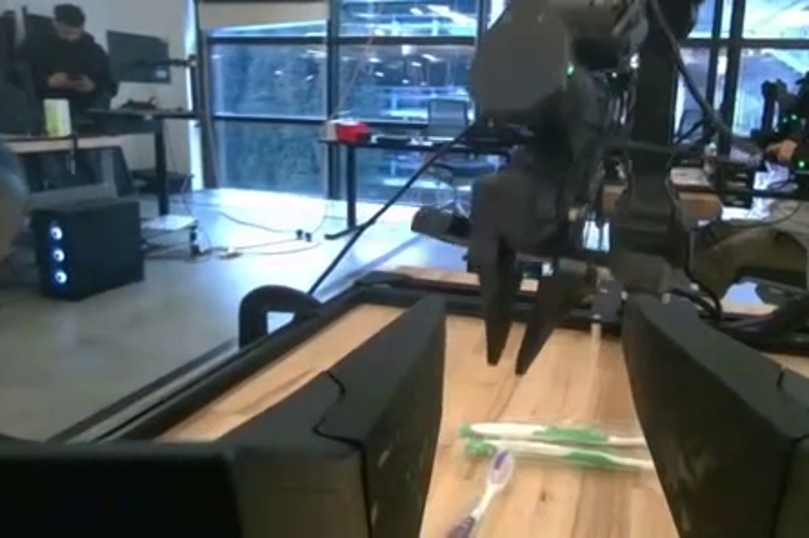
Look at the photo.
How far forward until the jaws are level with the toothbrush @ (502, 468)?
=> 24.7 cm
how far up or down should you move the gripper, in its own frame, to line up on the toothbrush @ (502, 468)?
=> 26.7 cm down
